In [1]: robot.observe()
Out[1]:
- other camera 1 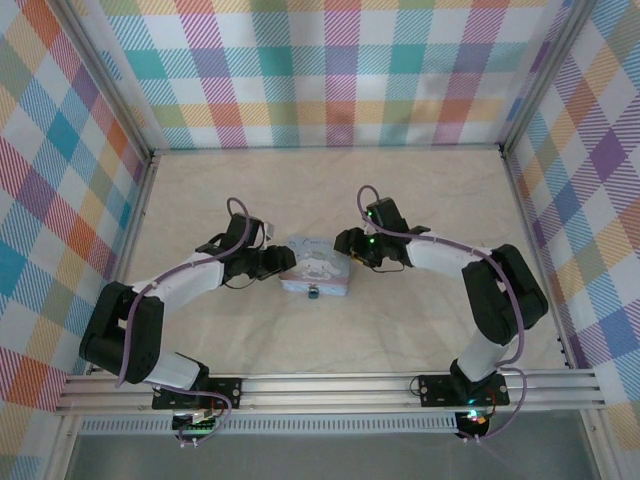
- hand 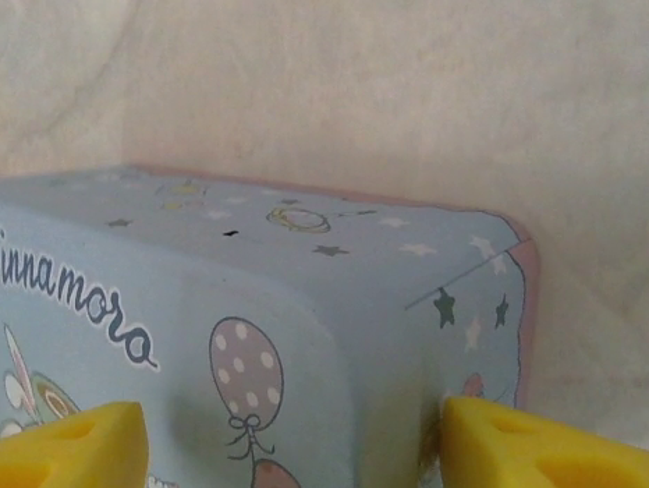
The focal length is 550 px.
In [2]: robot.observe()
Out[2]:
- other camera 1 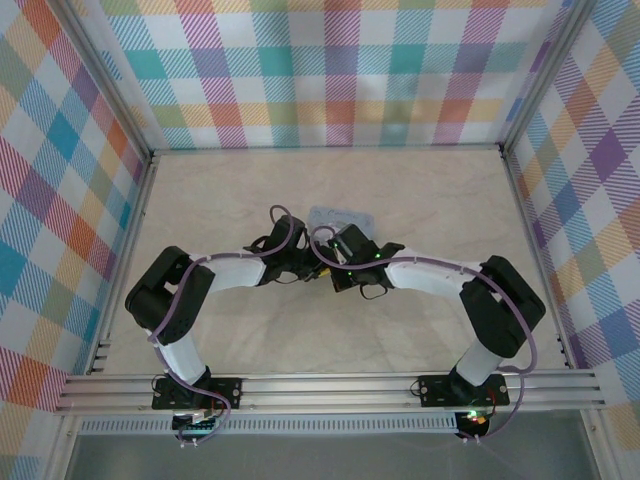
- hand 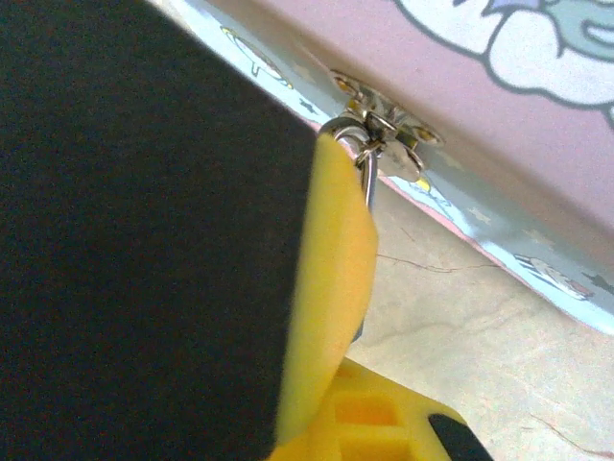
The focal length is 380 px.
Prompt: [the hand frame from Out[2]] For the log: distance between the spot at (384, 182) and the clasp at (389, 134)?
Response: ~2.2 inches

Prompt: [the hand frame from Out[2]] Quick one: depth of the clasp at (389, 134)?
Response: 3.1 inches or so.

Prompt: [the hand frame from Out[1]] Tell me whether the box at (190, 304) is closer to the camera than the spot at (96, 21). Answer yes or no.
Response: yes

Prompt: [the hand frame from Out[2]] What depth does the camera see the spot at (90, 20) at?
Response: Close to 1.2 inches.

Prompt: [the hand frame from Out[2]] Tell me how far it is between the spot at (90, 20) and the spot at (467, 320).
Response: Roughly 5.1 inches.

